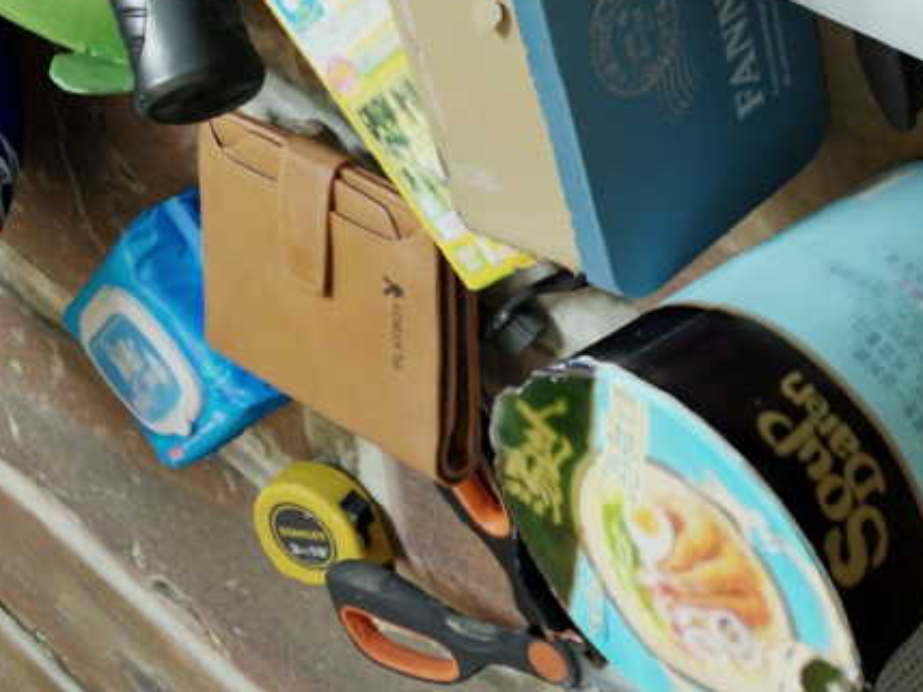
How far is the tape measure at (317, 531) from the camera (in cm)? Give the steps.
Opposite edges: (253, 523), (388, 523)
Actual span ≈ 5.8 cm
Span in the image = 388 − 253 = 135 px
Focal length ≈ 1980 px
Distance from the camera = focal length × actual span / span in the image = 1980 × 5.8 / 135 = 85.1 cm
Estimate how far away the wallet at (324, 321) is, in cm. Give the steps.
Opposite edges: (206, 125), (471, 473)
Actual span ≈ 15.3 cm
Span in the image = √((471 − 206)² + (473 − 125)²) = 437 px
Distance from the camera = focal length × actual span / span in the image = 1980 × 15.3 / 437 = 69.3 cm
